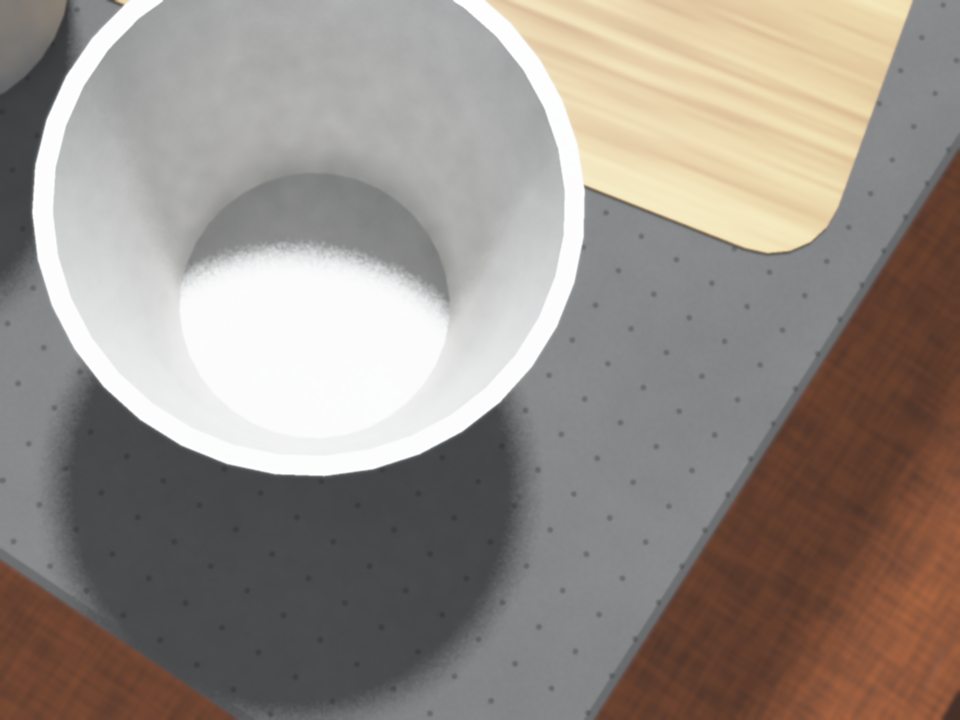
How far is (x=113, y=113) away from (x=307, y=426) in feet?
0.314

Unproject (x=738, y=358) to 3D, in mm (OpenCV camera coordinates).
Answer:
(55, 0, 429)

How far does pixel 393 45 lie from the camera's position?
357 millimetres

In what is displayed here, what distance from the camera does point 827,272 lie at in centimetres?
43.3

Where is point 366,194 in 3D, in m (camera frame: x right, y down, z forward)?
(-0.024, -0.035, 0.424)

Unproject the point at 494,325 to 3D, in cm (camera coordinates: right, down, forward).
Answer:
(0.3, -0.6, 36.6)

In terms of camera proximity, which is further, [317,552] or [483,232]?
[317,552]

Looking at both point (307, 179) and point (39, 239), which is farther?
point (307, 179)

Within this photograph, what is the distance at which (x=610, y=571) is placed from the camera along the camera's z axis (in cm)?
42.0

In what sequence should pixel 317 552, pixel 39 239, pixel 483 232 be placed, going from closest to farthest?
1. pixel 39 239
2. pixel 483 232
3. pixel 317 552

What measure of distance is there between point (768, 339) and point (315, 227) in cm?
9.8

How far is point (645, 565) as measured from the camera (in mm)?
421

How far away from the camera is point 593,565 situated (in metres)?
0.420

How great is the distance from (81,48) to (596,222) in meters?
0.115

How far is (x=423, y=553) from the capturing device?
16.45 inches

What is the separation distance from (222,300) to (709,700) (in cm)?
92.7

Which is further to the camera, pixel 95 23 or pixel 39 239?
pixel 95 23

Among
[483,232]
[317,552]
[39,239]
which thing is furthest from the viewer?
[317,552]

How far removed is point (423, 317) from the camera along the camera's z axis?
421mm

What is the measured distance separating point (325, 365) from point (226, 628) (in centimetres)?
5.7

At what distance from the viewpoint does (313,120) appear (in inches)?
15.60

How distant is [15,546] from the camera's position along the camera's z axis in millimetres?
412

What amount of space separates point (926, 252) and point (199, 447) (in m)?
1.088
